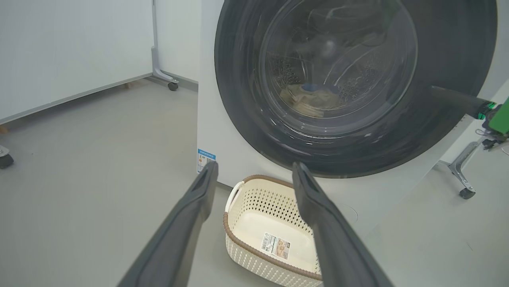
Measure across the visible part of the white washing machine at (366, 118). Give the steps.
Real size ~ 57.5 cm
Edge pixels: (198, 118), (461, 118)
Apparent size = 461 - 198 = 263 px
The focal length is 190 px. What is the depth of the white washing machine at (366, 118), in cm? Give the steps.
Distance from the camera = focal length * real size / apparent size = 190 * 57.5 / 263 = 41.5 cm
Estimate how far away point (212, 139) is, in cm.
59.2
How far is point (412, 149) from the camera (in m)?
0.368
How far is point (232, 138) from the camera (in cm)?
56.2
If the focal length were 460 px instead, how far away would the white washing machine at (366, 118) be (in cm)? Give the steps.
Distance from the camera = focal length * real size / apparent size = 460 * 57.5 / 263 = 100.6 cm
